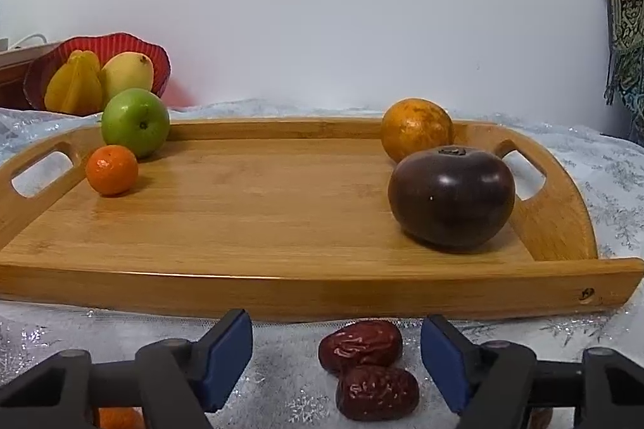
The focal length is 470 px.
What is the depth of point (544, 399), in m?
0.085
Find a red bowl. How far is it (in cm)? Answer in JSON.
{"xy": [37, 81], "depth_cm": 55.7}
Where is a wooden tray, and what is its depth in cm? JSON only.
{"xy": [269, 217], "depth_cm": 27.0}
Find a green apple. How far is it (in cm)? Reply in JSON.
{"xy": [135, 118], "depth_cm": 34.2}
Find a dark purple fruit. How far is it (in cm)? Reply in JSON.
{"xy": [448, 195], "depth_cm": 21.5}
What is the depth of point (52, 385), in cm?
7.6
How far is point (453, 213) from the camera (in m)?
0.216
